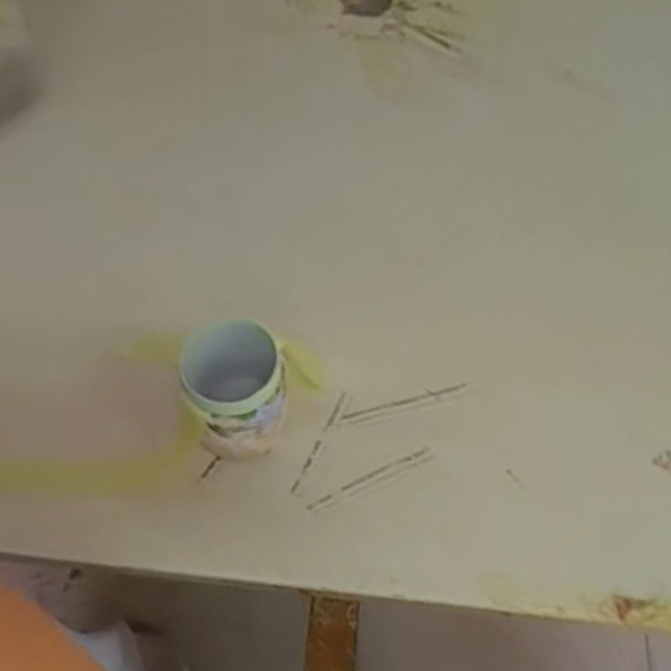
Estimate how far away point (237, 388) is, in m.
0.504
